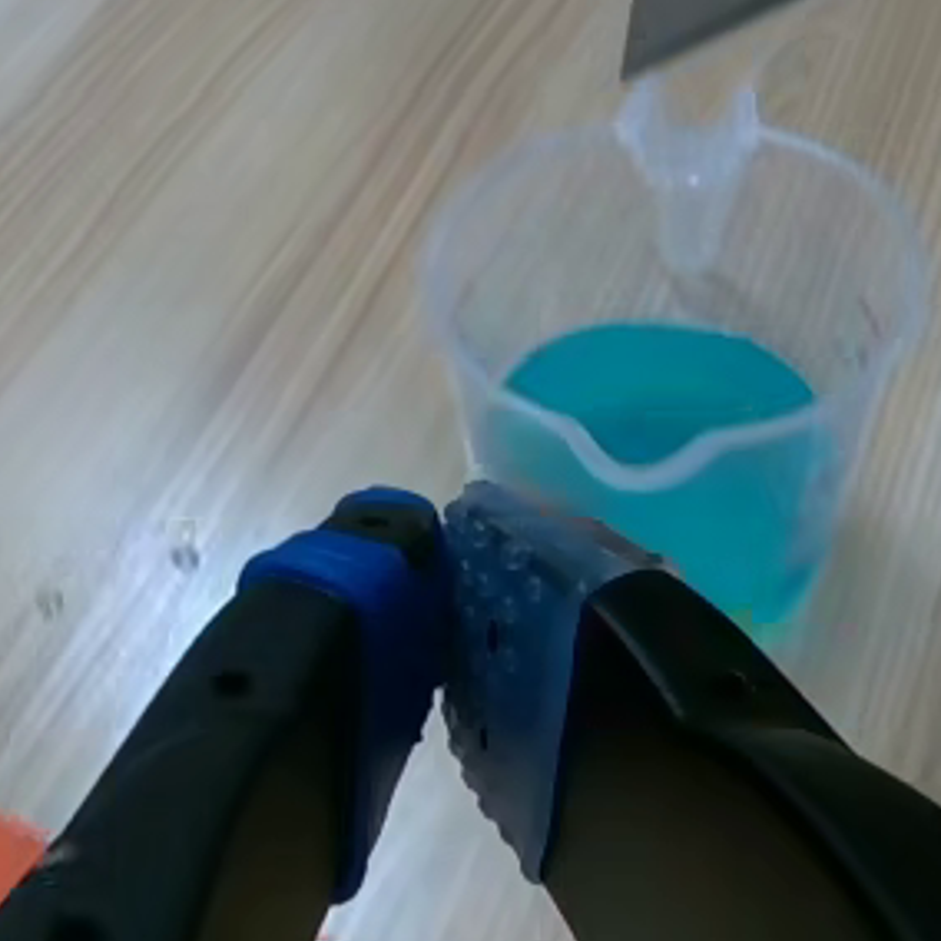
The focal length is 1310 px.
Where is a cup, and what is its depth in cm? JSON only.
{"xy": [677, 296], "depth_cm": 30.1}
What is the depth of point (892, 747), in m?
0.274
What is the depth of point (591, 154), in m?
0.275
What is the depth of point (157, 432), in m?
0.353
